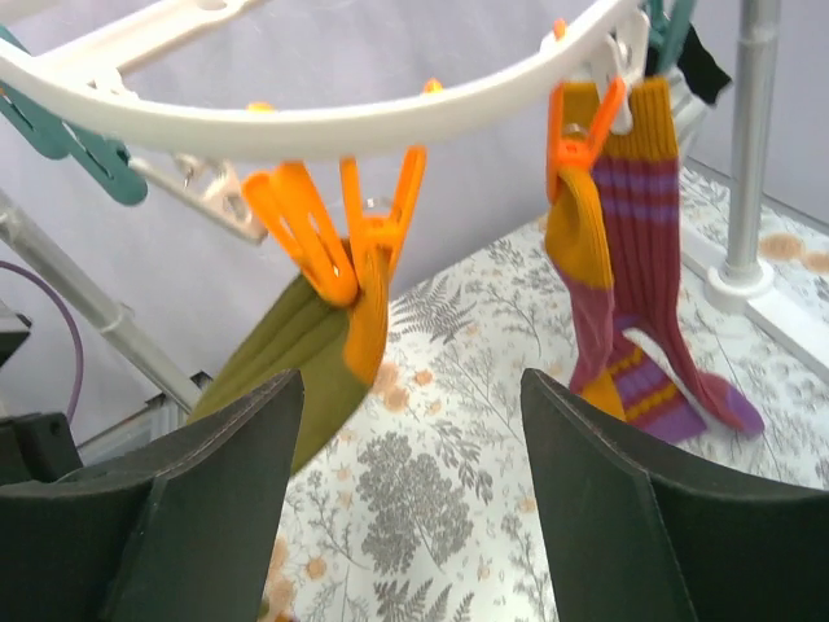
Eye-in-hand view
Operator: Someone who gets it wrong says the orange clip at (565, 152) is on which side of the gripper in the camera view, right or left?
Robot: left
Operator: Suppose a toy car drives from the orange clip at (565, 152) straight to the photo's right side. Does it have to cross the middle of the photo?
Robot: no
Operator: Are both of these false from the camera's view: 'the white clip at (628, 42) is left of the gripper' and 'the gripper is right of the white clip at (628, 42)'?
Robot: yes
